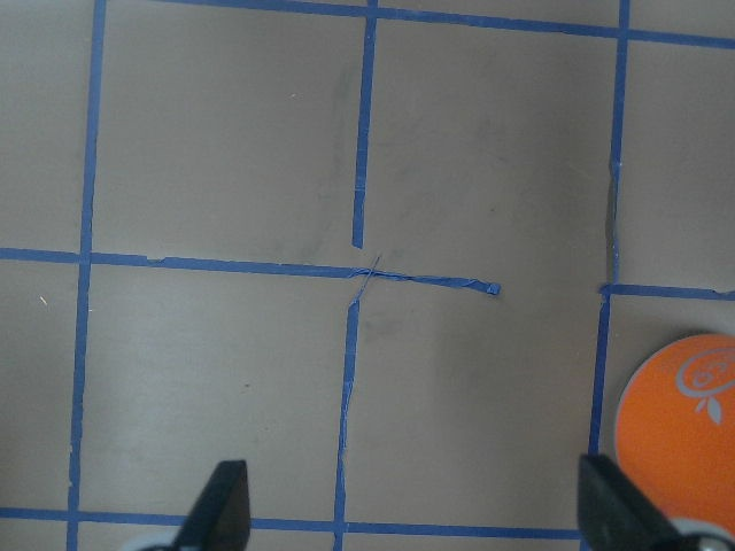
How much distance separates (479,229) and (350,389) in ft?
0.62

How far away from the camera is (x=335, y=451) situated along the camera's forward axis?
1.618 feet

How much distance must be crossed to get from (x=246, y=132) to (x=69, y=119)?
15.7cm

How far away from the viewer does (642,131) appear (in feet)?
1.63

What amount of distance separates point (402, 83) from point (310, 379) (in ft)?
0.93

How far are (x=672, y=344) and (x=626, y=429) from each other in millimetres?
89

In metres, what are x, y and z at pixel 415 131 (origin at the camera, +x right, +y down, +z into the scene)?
(0.042, -0.134, 0.487)

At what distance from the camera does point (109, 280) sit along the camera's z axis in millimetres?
479

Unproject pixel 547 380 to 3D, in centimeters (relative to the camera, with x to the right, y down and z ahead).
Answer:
(16.7, 9.7, 50.0)

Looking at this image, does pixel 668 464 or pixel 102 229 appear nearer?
pixel 668 464

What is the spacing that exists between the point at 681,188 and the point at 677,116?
6.8cm

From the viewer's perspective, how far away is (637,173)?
1.634ft

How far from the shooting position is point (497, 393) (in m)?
0.50

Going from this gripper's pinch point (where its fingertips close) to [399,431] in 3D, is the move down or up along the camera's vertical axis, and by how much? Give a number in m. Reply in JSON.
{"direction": "down", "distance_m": 0.085}

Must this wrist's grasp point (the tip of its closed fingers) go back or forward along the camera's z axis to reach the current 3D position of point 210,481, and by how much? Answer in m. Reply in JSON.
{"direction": "back", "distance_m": 0.028}

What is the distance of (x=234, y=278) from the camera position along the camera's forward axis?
1.588ft

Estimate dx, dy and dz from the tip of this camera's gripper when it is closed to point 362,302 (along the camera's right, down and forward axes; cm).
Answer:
(-1.8, -3.5, 33.0)

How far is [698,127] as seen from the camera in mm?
499

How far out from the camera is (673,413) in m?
0.43

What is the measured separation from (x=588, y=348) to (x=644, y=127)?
0.21m

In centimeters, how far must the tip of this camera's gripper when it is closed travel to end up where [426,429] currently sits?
34.9

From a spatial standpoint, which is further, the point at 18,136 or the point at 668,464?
the point at 18,136

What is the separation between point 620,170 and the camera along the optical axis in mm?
497

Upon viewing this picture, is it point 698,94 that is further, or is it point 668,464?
point 698,94

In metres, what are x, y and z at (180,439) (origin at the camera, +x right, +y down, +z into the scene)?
(-0.172, 0.148, 0.486)
